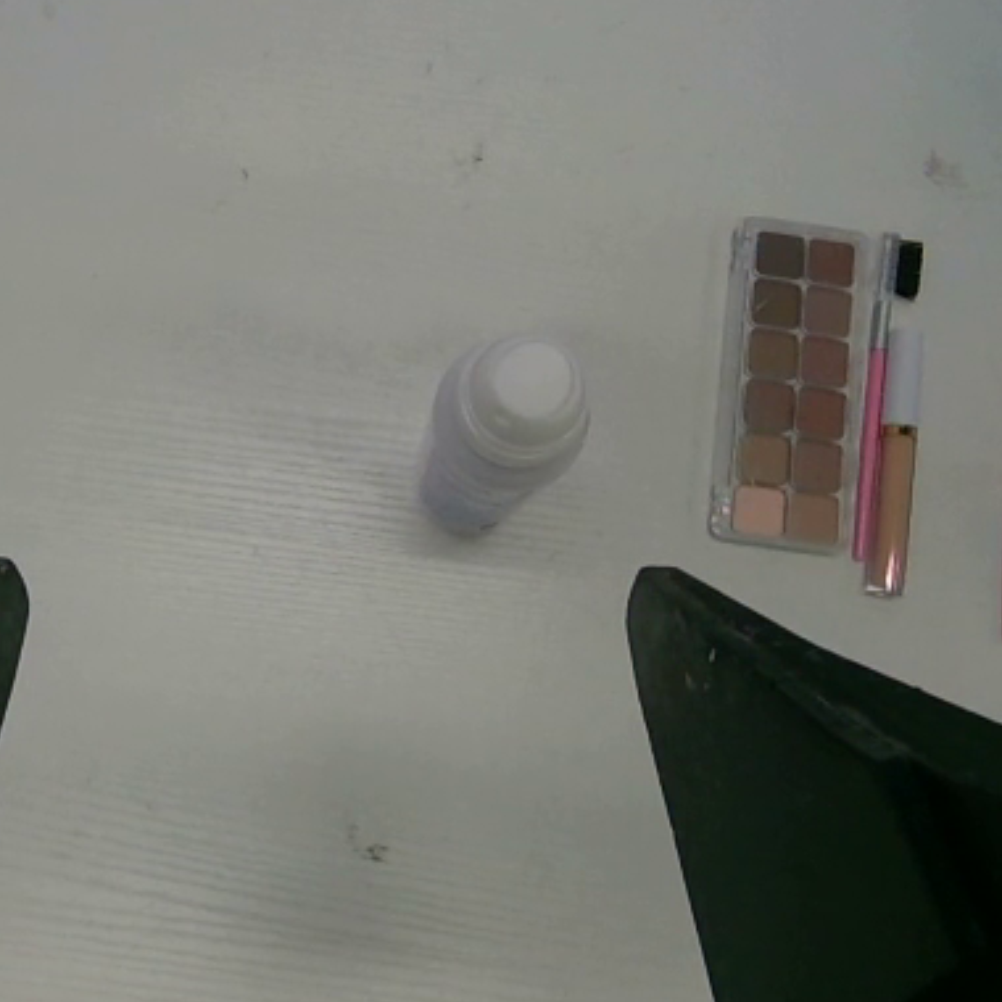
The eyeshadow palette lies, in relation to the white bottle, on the right side of it in the image.
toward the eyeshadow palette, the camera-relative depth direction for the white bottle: farther
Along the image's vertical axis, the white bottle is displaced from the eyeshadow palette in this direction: down.
